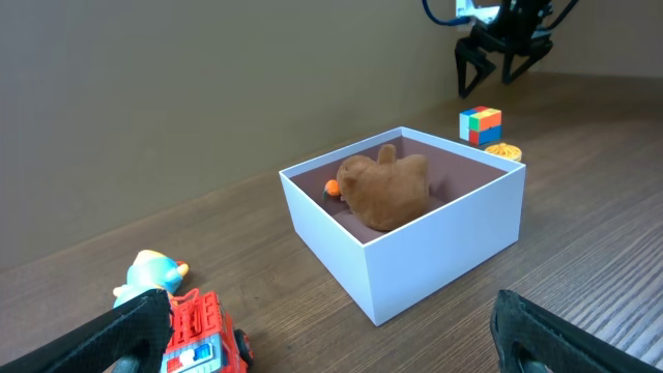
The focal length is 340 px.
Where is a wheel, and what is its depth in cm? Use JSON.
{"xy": [240, 336], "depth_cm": 27.7}
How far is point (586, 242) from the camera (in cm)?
34.1
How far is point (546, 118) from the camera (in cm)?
63.5
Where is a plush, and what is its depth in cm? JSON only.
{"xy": [383, 185], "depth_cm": 39.1}
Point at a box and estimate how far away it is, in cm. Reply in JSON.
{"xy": [392, 265], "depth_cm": 27.3}
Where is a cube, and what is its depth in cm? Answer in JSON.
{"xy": [480, 118], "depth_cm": 56.7}
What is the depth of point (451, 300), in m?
0.308
